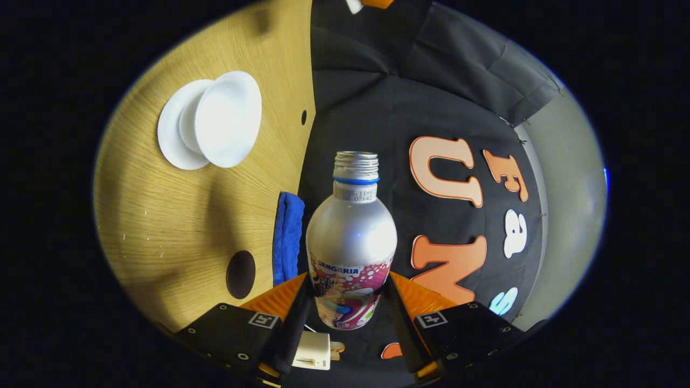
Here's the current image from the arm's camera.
Input: Estimate the camera's range to the spot at pixel (378,144). A rough figure will do.
Output: ~56 cm.
Input: Distance of the spot at pixel (349,109) from the lens? A rough figure will do.
Output: ~59 cm.
Input: Which of the spot at pixel (277,193) and the spot at pixel (447,193) is the camera farther from?
Output: The spot at pixel (447,193).
Input: How far from the camera would you say the spot at pixel (333,117) is? A rough figure will do.
Output: ~59 cm.
